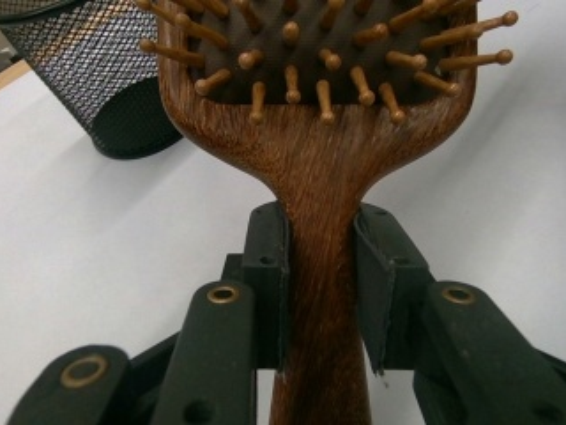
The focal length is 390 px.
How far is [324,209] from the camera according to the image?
91mm

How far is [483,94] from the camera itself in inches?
8.63

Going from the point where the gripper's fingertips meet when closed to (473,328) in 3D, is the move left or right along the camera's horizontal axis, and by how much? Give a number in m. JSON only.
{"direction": "right", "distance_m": 0.021}

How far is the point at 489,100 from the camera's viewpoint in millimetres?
216

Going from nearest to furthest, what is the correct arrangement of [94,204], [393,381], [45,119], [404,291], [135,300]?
[404,291] → [393,381] → [135,300] → [94,204] → [45,119]

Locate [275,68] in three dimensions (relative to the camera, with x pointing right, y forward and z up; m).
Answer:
(-0.002, 0.087, 0.033)

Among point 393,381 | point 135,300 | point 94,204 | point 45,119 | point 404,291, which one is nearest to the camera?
point 404,291

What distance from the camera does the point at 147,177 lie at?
9.25 inches

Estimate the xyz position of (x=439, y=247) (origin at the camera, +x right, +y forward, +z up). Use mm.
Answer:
(69, 169, -15)

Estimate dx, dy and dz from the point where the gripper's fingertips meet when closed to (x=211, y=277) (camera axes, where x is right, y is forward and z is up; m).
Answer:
(-0.043, 0.070, -0.023)

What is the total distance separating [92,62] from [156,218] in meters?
0.088

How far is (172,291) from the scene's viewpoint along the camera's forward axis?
183 millimetres

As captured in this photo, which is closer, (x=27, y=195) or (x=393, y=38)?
(x=393, y=38)

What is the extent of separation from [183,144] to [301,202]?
0.579ft

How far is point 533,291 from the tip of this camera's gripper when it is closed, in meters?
0.099

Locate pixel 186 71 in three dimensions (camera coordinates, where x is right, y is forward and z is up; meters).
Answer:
(-0.022, 0.088, 0.032)

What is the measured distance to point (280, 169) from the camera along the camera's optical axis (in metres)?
0.090

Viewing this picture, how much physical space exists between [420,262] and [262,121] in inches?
1.83

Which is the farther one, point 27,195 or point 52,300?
point 27,195

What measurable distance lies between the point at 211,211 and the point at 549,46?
22.5cm

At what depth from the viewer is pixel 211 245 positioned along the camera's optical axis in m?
0.195

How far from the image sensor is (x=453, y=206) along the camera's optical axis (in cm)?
17.9

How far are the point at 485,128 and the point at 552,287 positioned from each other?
92 mm

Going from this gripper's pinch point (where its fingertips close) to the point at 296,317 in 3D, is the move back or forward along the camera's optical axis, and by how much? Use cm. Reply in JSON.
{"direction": "back", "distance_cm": 2.5}

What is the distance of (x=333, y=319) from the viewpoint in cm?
8.8

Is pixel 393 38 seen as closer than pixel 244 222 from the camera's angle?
Yes
